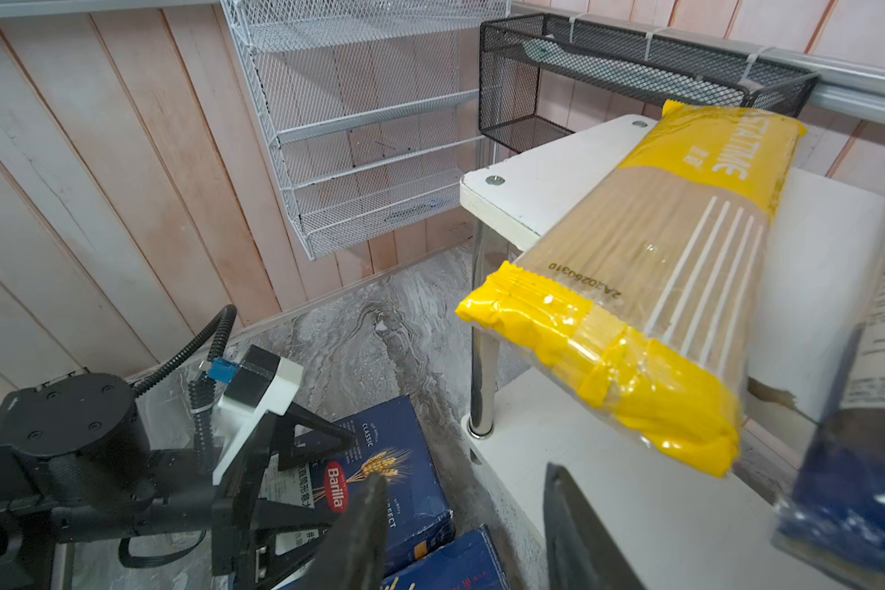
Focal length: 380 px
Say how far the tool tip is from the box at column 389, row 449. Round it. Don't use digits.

thirty-four centimetres

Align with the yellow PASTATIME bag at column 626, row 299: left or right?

right

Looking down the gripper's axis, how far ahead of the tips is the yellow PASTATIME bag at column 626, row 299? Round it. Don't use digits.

five centimetres

